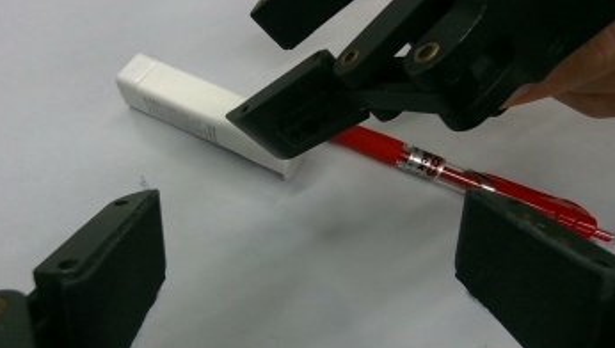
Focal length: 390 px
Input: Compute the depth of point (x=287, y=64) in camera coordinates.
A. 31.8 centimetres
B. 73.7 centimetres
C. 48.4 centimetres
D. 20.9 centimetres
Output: D
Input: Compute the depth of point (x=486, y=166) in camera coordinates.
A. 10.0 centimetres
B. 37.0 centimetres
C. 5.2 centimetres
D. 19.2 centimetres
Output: D
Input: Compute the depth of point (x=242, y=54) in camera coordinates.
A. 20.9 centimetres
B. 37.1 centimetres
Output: A
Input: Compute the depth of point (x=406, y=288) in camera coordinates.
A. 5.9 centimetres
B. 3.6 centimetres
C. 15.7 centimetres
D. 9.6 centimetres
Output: C
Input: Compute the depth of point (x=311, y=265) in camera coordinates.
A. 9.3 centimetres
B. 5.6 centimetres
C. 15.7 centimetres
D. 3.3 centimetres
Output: C
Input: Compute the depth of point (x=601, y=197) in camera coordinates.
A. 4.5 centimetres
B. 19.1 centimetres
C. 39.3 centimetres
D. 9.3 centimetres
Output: B
